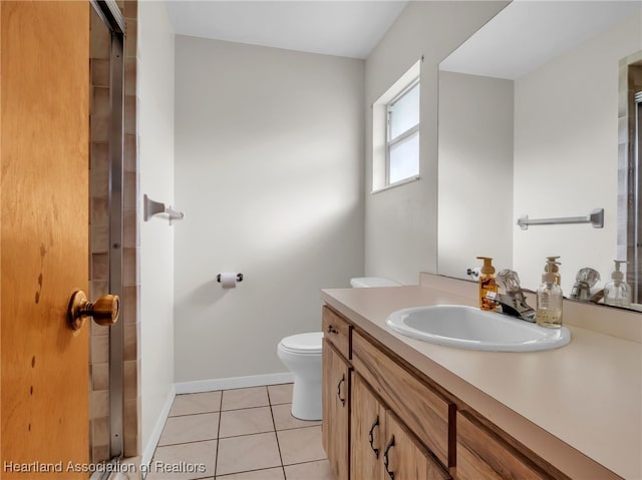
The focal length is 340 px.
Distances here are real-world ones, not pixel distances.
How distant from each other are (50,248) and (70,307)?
0.12 m

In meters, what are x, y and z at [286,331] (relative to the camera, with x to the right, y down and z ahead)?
(-0.26, 0.69, 2.59)

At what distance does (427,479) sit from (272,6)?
2.43 meters

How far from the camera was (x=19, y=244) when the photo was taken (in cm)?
46

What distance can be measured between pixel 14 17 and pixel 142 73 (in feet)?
4.31

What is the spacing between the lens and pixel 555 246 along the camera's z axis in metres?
1.09

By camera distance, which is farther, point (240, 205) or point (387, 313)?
point (240, 205)

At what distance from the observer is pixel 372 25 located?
2268 millimetres

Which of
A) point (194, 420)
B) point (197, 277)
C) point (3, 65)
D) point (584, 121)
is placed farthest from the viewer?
point (197, 277)

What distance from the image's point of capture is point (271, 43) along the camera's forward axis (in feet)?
8.17

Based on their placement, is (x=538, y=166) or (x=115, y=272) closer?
(x=538, y=166)

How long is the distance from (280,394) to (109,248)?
1540 mm

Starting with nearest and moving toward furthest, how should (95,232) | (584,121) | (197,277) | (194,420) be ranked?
(584,121), (95,232), (194,420), (197,277)

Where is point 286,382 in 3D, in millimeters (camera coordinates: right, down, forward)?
(-260, 1069, 2574)

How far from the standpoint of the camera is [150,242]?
1752 millimetres

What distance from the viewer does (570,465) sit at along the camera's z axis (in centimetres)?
43

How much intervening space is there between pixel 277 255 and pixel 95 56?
1.57 metres

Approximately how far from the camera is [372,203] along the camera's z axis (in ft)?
8.46

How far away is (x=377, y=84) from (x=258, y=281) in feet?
5.51

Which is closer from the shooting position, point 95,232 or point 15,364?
point 15,364

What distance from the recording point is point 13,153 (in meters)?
0.45

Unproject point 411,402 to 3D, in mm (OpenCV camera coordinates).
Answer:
(213, 381, 804)

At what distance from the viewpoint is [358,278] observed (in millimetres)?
2639
